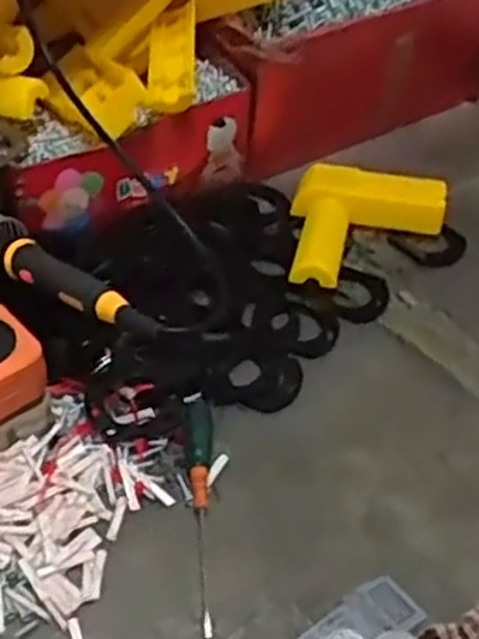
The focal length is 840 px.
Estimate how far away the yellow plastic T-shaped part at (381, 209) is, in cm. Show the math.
Edge pixels: (291, 212), (446, 212)
Actual size: about 11.4 cm
Size in the image = 446 - 291 = 155 px
Distance = focal length * actual size / size in the image = 840 * 11.4 / 155 = 61.8 cm
